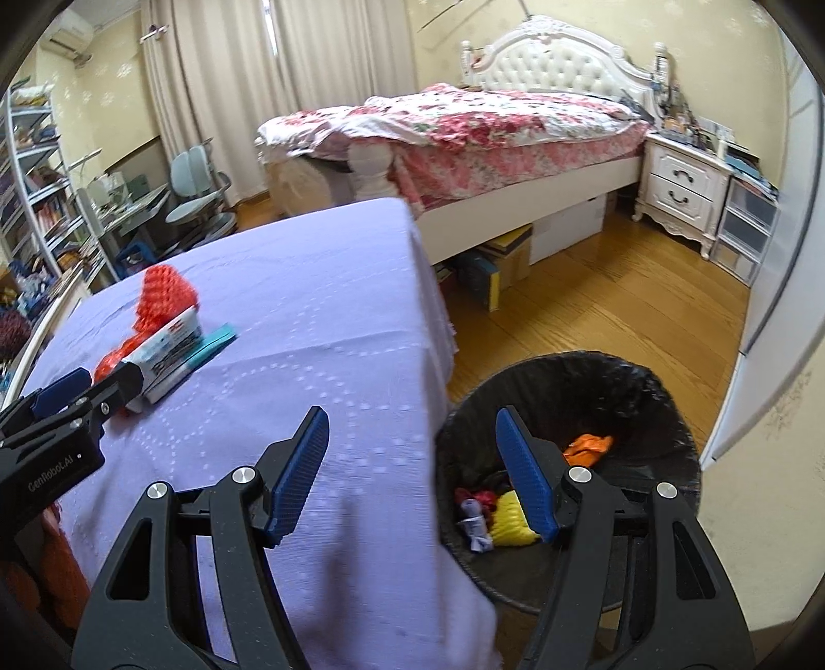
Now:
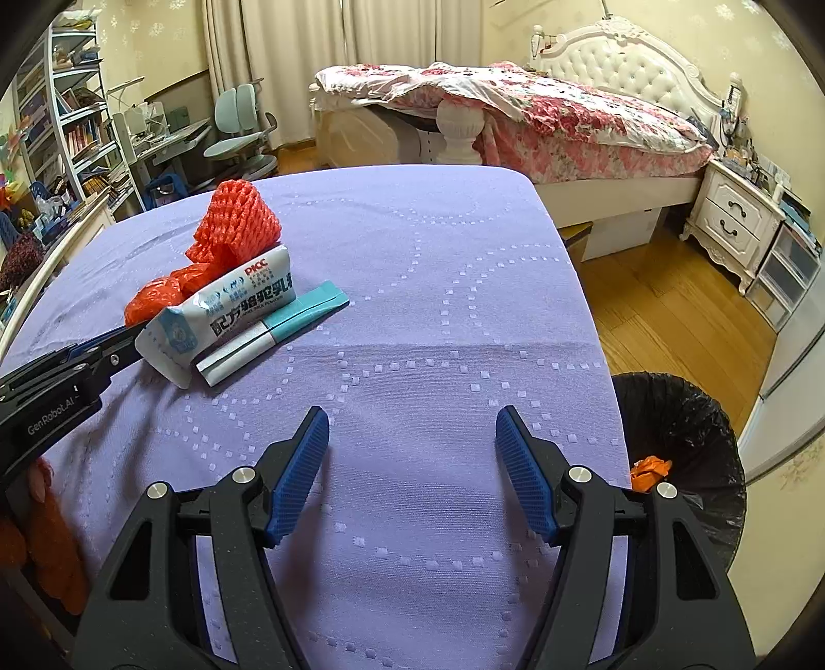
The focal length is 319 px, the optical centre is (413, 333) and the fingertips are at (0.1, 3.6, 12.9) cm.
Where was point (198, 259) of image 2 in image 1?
[143, 329]
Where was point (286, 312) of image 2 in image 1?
[198, 349]
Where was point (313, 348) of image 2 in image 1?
[210, 369]
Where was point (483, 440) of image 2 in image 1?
[298, 415]
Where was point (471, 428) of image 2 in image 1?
[291, 406]
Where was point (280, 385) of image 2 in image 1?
[191, 396]
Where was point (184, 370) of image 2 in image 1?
[138, 400]
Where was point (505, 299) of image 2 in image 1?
[338, 310]
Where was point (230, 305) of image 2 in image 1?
[162, 354]
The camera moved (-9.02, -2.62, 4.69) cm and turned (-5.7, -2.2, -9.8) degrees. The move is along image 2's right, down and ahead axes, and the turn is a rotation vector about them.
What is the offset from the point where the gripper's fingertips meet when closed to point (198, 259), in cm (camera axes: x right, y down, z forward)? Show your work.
Match in image 1: (143, 329)
Lens distortion: too large to triangulate
Estimated depth ≈ 17.2 cm
Right of the camera ≈ -14.3 cm
Down from the camera ≈ -4.9 cm
From the fingertips = (right, down, depth) − fingertips = (-14.3, -4.9, 17.2) − (0.1, 3.6, 12.9) = (-14.4, -8.5, 4.3) cm
If I closed now, would that point be between the fingertips? no
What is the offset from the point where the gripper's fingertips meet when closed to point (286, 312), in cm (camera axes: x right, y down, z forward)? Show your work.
Match in image 1: (198, 349)
Lens distortion: too large to triangulate
Estimated depth ≈ 16.6 cm
Right of the camera ≈ -7.0 cm
Down from the camera ≈ -1.2 cm
From the fingertips = (right, down, depth) − fingertips = (-7.0, -1.2, 16.6) − (0.1, 3.6, 12.9) = (-7.1, -4.8, 3.7) cm
If I closed now, would that point be between the fingertips? no
